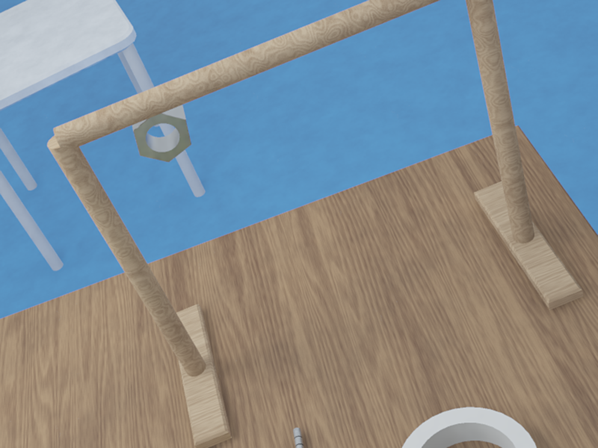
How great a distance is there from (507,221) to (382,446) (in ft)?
0.81

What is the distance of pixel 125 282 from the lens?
3.098 ft

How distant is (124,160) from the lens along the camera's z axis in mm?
2420

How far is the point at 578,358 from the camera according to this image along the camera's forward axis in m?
0.71

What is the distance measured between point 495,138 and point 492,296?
0.14 metres

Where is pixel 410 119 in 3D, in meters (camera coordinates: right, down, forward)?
(0.266, -0.251, 2.180)

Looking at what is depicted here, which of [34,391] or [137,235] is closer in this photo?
[34,391]

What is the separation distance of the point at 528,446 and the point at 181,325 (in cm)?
29.9

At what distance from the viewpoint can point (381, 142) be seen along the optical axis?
2.15 metres

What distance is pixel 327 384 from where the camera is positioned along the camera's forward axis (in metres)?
0.77

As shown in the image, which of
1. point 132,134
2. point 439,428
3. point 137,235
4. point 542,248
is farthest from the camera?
point 132,134

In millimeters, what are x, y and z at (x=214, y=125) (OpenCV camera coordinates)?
(-225, -260, 2412)

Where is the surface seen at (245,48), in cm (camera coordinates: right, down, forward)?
(-15.6, -51.4, 266.1)

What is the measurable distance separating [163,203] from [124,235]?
1.55 meters

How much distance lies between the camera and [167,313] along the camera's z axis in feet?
2.47

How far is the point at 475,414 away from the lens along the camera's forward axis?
0.68 m

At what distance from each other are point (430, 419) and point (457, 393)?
1.93 inches

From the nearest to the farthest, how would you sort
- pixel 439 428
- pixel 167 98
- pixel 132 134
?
1. pixel 167 98
2. pixel 439 428
3. pixel 132 134

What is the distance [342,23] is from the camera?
24.82 inches

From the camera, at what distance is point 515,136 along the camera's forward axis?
0.73m

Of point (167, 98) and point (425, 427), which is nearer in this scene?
point (167, 98)

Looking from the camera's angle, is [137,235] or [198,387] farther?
[137,235]

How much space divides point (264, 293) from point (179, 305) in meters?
0.09
